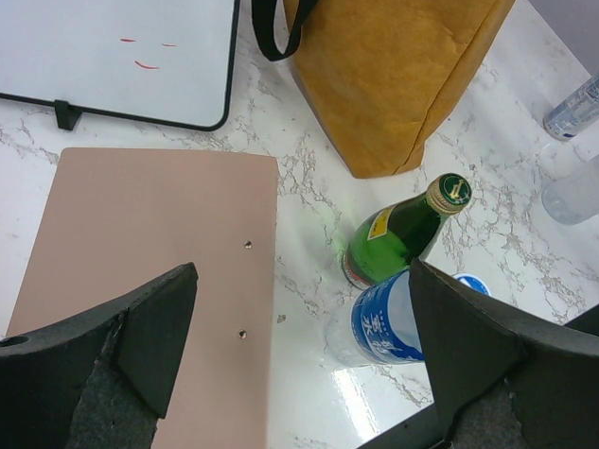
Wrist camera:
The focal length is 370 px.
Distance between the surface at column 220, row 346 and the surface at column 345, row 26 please Around 31.5 cm.
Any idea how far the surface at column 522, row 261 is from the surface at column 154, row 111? Around 48.1 cm.
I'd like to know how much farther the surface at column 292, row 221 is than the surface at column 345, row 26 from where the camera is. Around 8.7 cm.
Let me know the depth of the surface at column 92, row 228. Around 37.4 cm.
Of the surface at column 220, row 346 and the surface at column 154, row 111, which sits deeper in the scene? The surface at column 154, row 111.
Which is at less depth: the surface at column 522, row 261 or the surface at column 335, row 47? The surface at column 335, row 47.
